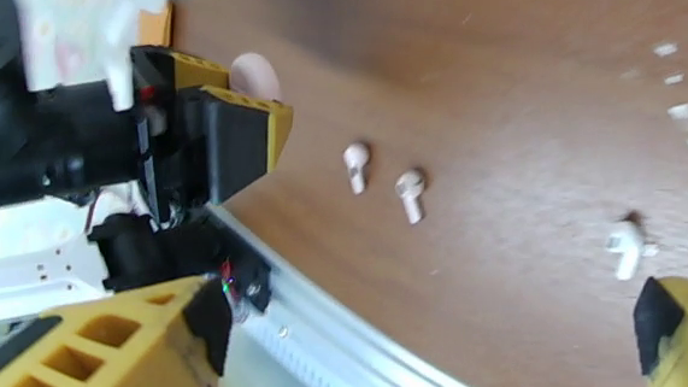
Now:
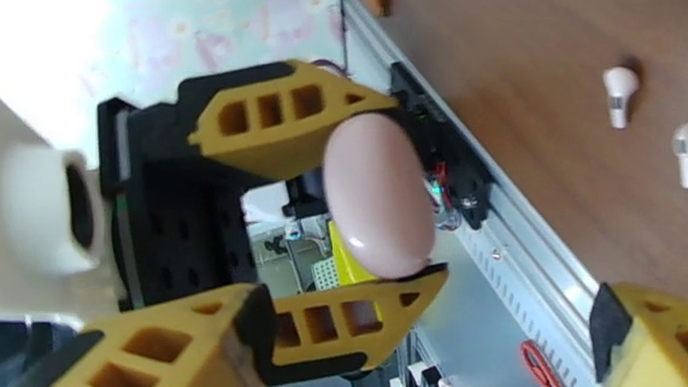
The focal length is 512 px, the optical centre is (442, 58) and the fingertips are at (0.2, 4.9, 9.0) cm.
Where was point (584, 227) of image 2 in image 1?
[351, 282]
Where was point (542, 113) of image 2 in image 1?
[302, 197]
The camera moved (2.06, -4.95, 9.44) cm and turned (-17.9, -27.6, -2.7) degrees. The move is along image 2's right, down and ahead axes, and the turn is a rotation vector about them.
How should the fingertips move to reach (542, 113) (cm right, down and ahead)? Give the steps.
Same point in image 1: (302, 197)
Lens distortion: too large to triangulate
Depth ~ 30.8 cm
Right of the camera ~ 6.2 cm
Down from the camera ~ 3.4 cm
From the fingertips = (right, down, depth) - fingertips = (6.2, 3.4, 30.8) - (0.2, 4.9, 9.0) = (6.0, -1.5, 21.8) cm
Would the fingertips close on that exact spot? no
